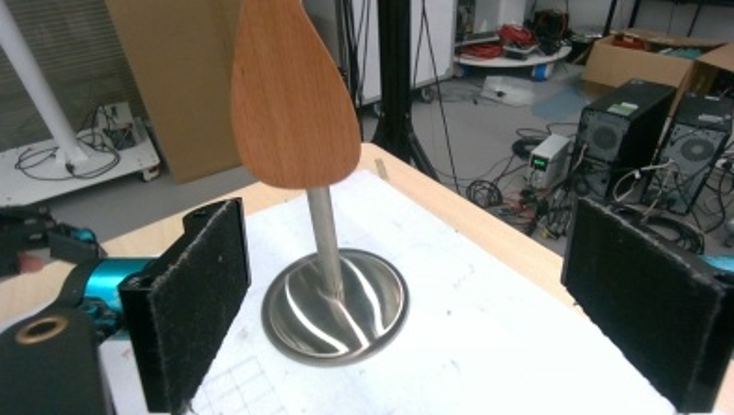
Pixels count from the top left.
Range to the spatula blade located at (x=289, y=93)? Measure in metres. about 0.22 meters
Say the depth of pixel (x=226, y=373). Measure in metres. about 0.35 meters
From the camera, how far is pixel (x=623, y=380)? Measure in metres. about 0.33 meters
distance from camera to pixel (x=54, y=196)? Measure in metres. about 1.78 meters
Give the depth of pixel (x=464, y=188) relative to the camera. Measure in metres. about 1.73 meters
